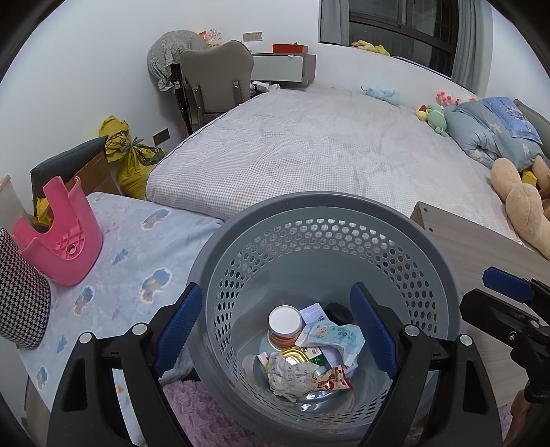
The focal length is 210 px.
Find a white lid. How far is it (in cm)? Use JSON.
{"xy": [285, 318], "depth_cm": 32.6}
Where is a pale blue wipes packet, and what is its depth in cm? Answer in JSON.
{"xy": [348, 339], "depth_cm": 29.5}
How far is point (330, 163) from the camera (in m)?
0.519
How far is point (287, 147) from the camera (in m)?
0.574
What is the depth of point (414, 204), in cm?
42.7
